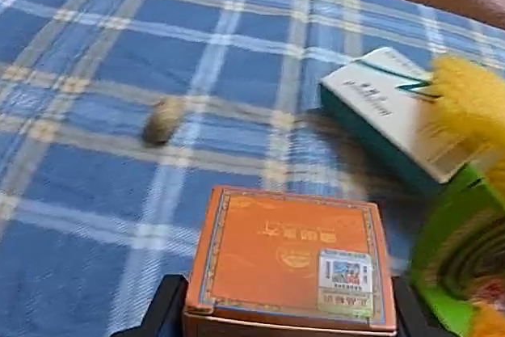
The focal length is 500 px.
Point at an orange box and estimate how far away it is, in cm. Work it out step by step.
Pixel: (288, 313)
Opposite edges: (186, 297), (395, 320)
Span in the image = √((395 − 186)² + (320 − 297)²) = 210 px
Physical span ≈ 4.4 cm
Depth = focal length × physical span / span in the image = 500 × 4.4 / 210 = 10.5 cm
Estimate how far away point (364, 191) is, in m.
0.234
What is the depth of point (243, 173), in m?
0.227
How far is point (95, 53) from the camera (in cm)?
26.9
